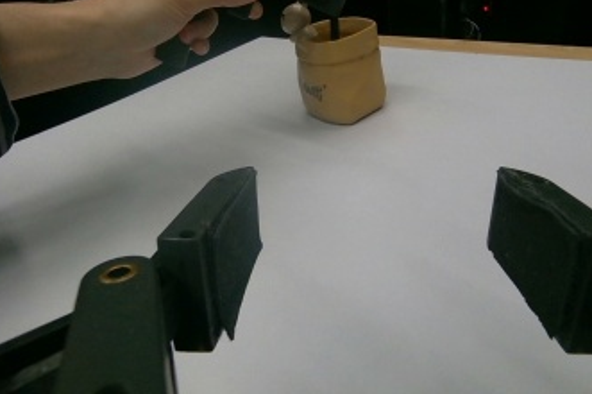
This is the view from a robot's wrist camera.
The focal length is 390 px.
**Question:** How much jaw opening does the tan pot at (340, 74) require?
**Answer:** About 7.2 cm

